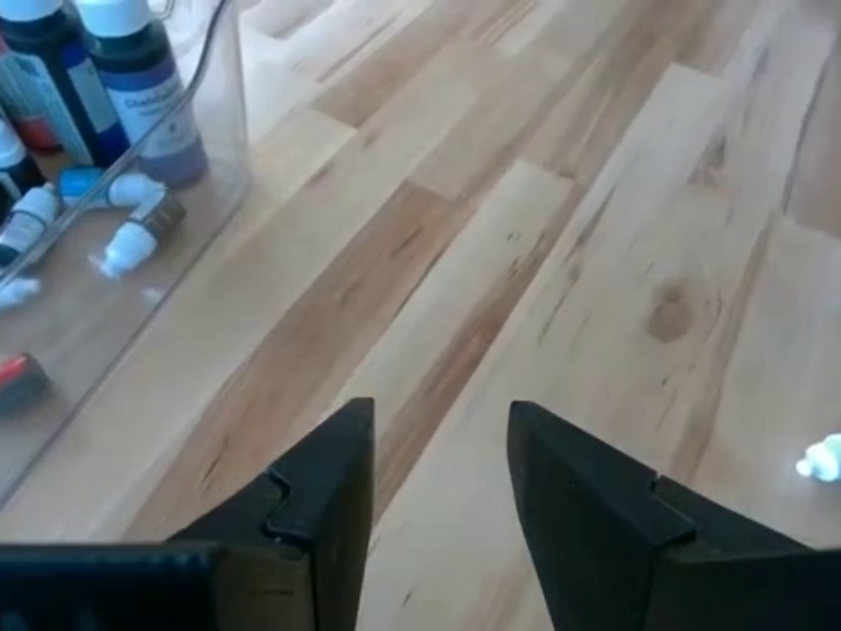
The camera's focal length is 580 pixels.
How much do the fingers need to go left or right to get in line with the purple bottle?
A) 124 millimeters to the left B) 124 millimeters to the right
A
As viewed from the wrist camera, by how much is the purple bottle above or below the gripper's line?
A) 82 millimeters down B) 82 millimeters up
B
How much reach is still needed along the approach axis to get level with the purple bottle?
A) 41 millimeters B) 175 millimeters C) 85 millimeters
B
